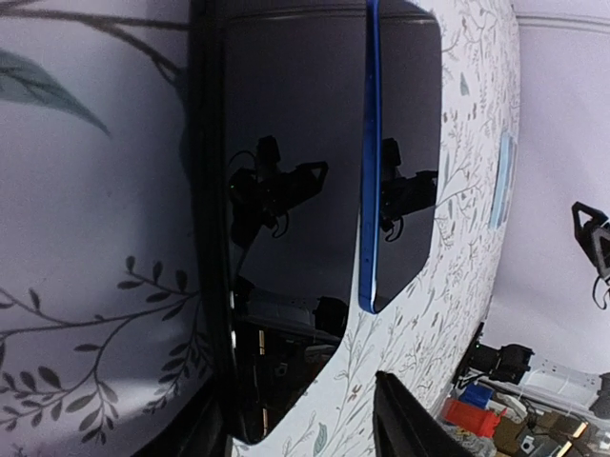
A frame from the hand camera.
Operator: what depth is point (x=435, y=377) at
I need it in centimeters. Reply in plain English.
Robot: The camera is separated from point (x=435, y=377) by 39.2cm.
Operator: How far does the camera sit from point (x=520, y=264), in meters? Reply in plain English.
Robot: In this image, the depth of point (x=520, y=264) is roughly 0.699m.
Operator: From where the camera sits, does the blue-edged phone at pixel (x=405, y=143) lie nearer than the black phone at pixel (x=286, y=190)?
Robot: no
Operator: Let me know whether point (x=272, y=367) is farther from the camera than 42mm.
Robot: yes
